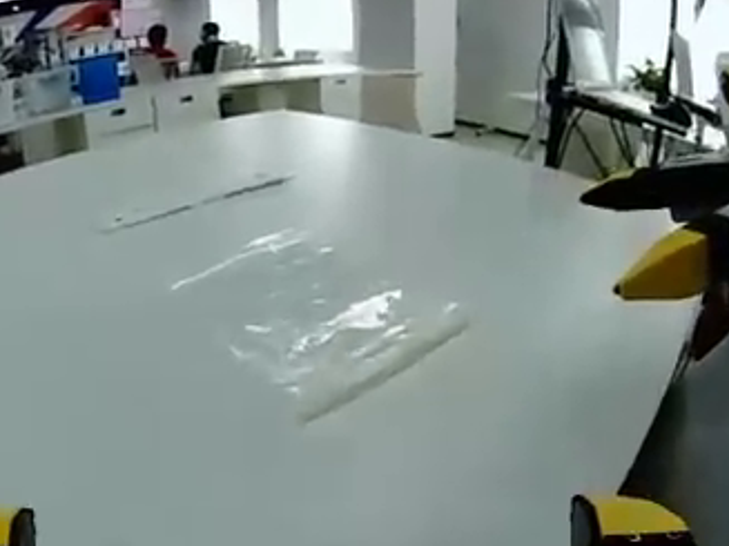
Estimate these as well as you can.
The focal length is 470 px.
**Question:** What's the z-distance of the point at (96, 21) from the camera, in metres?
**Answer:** 5.44 metres

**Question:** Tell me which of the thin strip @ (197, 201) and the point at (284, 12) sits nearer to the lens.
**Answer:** the thin strip @ (197, 201)

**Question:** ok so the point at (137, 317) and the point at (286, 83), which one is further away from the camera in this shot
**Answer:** the point at (286, 83)

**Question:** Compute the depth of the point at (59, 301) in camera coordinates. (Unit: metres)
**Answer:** 0.39 metres

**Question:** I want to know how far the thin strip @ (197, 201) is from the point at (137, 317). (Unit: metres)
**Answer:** 0.30 metres

